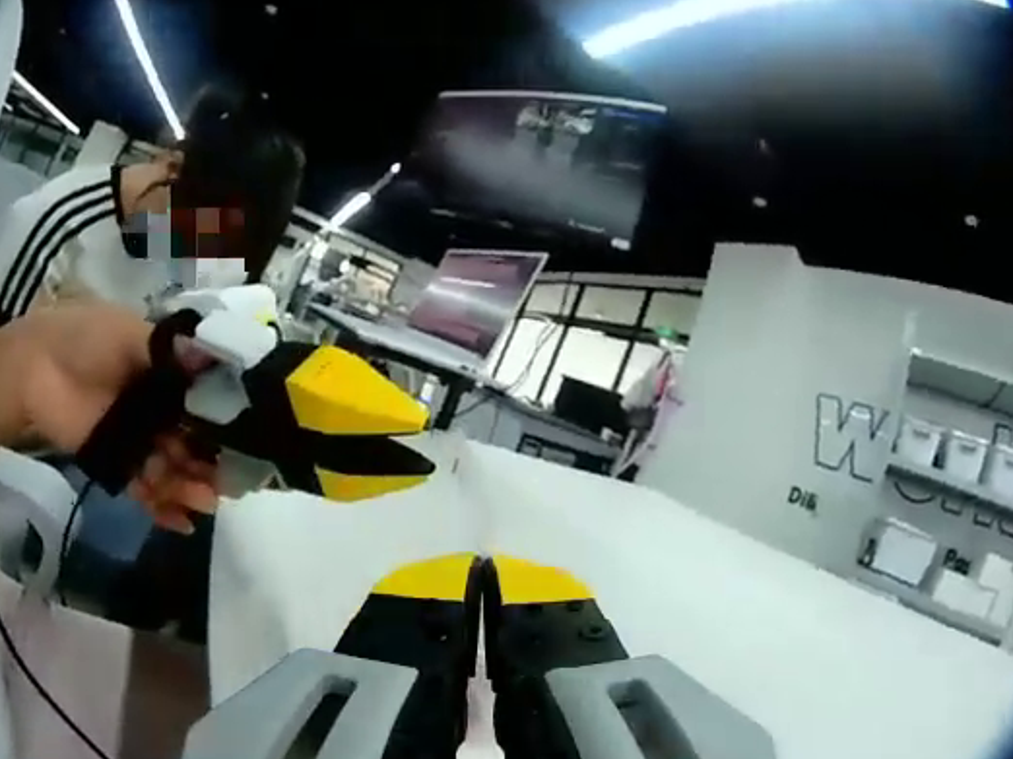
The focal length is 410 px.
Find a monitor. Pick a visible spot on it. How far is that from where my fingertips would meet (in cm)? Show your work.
Where the fingertips would meet: at (503, 532), depth ≈ 12.8 cm
Monitor: at (474, 296), depth ≈ 84.3 cm
Ahead = object depth − fingertip depth = 84.3 − 12.8 = 71.5 cm
Right of the fingertips ≈ -0.2 cm
Down from the fingertips ≈ -20.0 cm
Straight-line distance = √(ahead² + right² + down²) = √(71.5² + (-0.2)² + (-20.0)²) = 74.2 cm
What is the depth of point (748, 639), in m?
0.250
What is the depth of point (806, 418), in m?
2.032
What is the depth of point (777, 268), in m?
2.419
